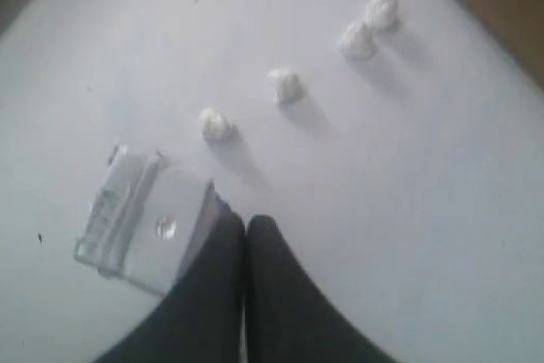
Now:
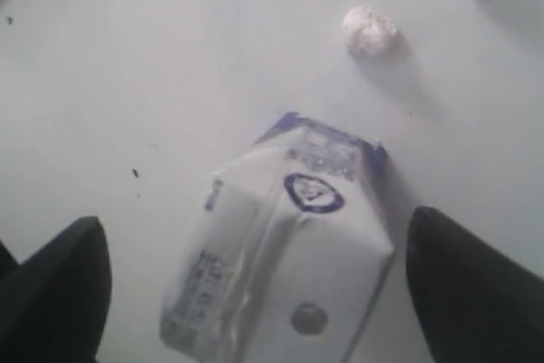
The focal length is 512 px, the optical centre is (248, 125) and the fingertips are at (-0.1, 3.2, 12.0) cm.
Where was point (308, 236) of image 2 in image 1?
[166, 175]
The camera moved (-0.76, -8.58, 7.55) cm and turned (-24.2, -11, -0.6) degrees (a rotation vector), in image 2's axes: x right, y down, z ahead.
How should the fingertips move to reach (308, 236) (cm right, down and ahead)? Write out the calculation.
Same point in image 1: (166, 175)
Lens distortion: small
Corrected for the turn = (166, 175) rotated by (24.2, 11, 0.6) degrees = (266, -48)
Disparity in y = -48 - 236 = -284 px
Pixels from centre = -48 - 125 = -173 px
Depth = (focal length * move down - pixels from centre * move ahead) / disparity = (512 * (-8.58) - (-173) * 7.55) / (-284) = (-4392.96 - (-1306.15)) / (-284) = -3086.81 / (-284) = 10.9 cm
Right of the camera = (x - centre x) * depth / focal length = (308 - 248) * 10.9 / 512 = 1.3 cm
Down from the camera = (y - centre y) * depth / focal length = (236 - 125) * 10.9 / 512 = 2.4 cm
Offset = (right, down, depth) - fingertips = (1.3, 2.4, 10.9) - (-0.1, 3.2, 12.0) = (1.4, -0.8, -1.1) cm
Between the fingers? maybe
